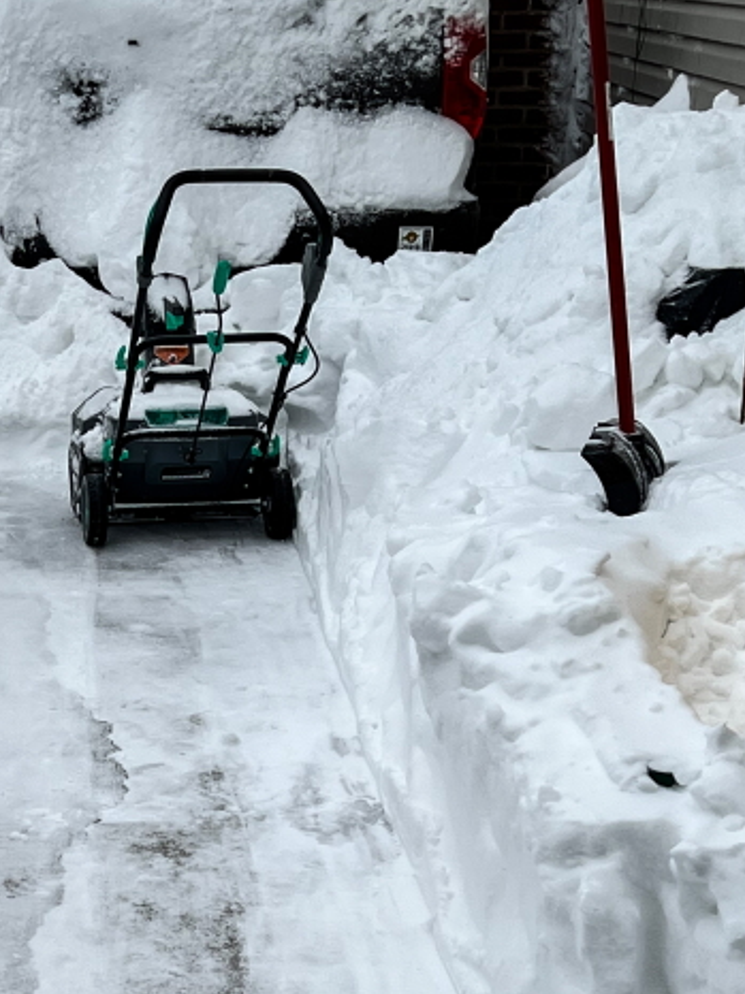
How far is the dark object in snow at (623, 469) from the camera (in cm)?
450.4
